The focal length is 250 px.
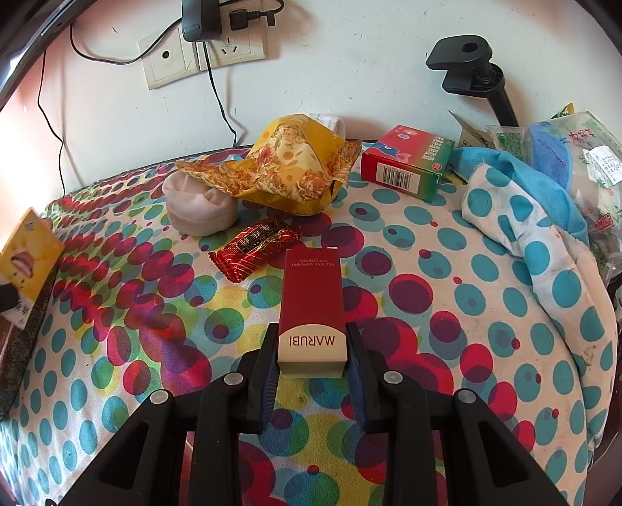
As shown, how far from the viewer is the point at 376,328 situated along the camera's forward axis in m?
0.143

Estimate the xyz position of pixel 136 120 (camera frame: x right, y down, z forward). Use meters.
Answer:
(-0.239, -0.187, 0.246)

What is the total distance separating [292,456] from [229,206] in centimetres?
17.5

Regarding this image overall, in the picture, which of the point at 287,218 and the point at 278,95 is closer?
the point at 287,218

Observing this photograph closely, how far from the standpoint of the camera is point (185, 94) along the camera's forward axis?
0.786ft

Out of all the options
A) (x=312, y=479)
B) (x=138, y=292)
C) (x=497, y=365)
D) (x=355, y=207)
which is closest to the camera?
(x=312, y=479)

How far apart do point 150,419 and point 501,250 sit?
0.261m

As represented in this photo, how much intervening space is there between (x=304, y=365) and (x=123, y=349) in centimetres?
14.3

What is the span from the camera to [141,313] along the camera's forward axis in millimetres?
155

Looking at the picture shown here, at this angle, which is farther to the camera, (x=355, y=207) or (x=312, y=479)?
(x=355, y=207)

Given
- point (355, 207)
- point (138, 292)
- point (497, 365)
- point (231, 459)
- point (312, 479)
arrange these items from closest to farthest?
point (231, 459) → point (312, 479) → point (497, 365) → point (138, 292) → point (355, 207)

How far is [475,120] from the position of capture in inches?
11.14

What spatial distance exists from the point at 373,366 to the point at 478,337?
98mm

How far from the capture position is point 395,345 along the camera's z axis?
135 millimetres

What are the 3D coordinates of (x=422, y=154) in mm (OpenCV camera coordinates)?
(118, -107, 234)

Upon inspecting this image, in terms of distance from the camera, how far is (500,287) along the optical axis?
153 mm

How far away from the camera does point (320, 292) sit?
0.117 m

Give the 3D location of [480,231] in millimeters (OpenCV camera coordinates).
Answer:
(159, -22, 195)

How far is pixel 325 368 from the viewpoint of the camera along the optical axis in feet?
0.321

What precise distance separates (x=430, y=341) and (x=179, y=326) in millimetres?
164

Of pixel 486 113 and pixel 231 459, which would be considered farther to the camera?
pixel 486 113

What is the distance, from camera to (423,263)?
174mm

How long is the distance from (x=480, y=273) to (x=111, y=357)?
0.290 meters
